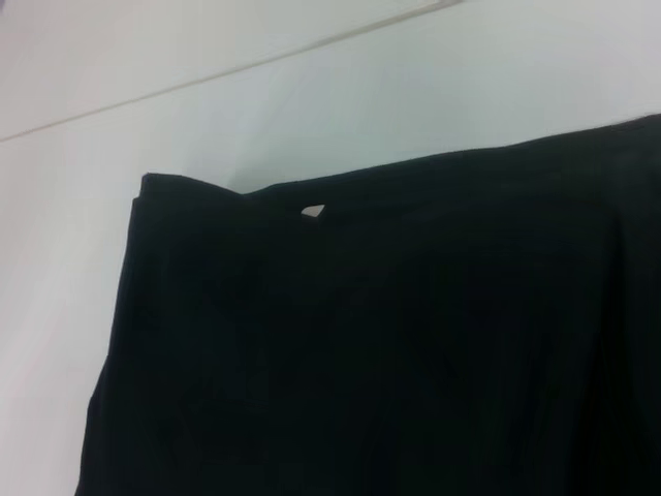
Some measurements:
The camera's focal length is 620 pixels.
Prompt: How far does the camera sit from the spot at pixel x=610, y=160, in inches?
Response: 9.3 in

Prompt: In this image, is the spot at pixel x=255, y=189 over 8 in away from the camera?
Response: Yes

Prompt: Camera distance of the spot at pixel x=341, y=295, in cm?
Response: 25.8 cm

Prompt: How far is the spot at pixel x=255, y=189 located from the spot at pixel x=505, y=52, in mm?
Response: 149 mm

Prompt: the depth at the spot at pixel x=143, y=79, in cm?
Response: 46.9 cm

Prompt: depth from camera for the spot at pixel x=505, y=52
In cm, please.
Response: 28.6 cm

